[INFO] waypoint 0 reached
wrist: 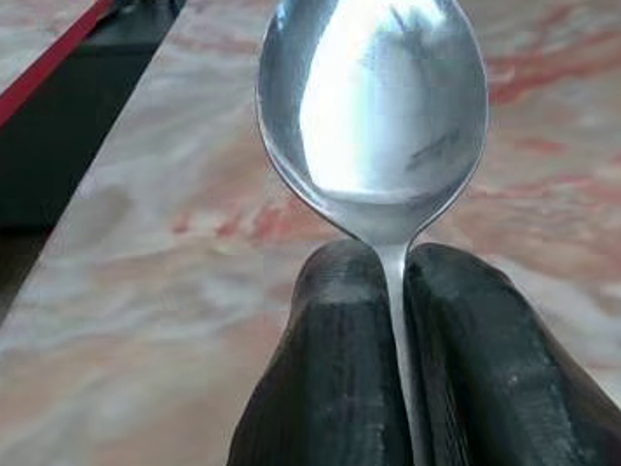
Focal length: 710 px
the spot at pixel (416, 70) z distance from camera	5 inches
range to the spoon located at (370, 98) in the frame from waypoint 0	5 inches
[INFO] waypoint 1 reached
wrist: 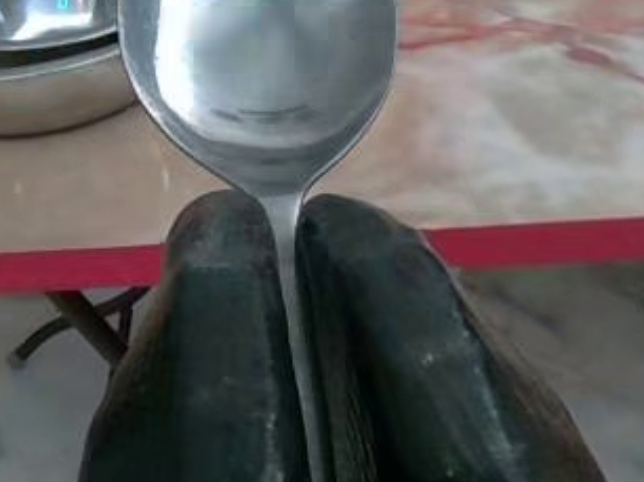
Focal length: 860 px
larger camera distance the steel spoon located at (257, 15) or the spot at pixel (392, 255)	the steel spoon located at (257, 15)
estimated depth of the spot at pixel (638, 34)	16 inches
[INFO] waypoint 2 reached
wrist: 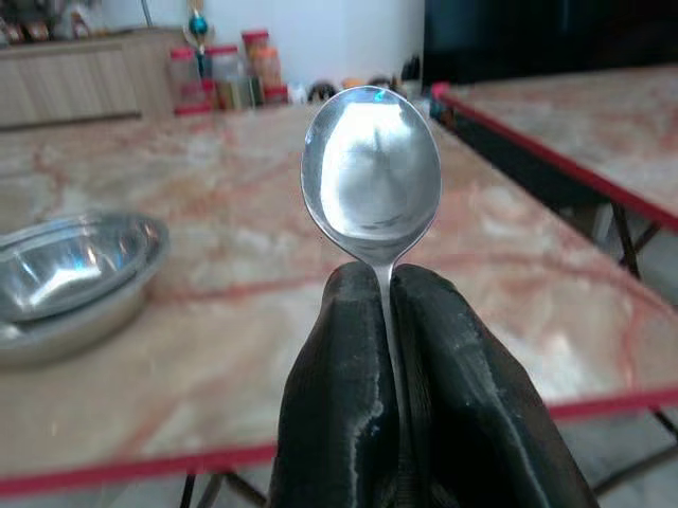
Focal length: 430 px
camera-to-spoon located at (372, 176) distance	5 inches
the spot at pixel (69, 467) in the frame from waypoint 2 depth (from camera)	9 inches
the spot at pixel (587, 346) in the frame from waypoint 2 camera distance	11 inches
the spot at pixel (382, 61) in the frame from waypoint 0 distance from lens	5 inches
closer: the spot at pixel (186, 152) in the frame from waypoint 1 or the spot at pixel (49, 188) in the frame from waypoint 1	the spot at pixel (186, 152) in the frame from waypoint 1
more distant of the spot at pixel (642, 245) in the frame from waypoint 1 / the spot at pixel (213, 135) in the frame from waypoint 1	the spot at pixel (642, 245) in the frame from waypoint 1
